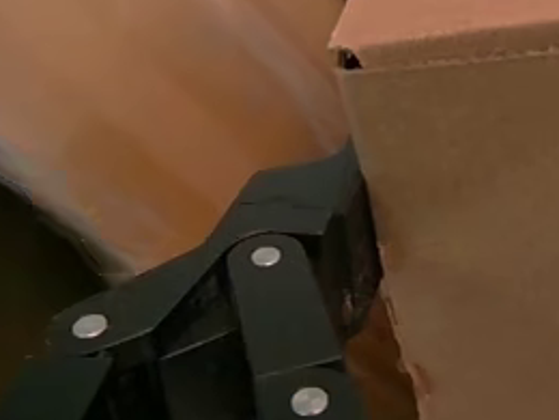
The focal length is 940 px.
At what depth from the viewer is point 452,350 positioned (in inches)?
6.39

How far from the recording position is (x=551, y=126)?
0.134 m

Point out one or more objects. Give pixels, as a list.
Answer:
- small box [529, 16]

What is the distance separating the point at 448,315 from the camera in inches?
6.23

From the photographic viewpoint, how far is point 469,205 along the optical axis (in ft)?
0.476

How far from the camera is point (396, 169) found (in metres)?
0.144

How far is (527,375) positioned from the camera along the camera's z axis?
0.530 ft

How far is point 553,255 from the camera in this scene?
147 mm

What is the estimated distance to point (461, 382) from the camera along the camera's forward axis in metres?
0.166

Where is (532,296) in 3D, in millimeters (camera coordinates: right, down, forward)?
(42, 14, 152)

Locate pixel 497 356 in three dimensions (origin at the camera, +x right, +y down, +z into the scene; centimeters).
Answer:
(3.8, 2.5, 16.1)
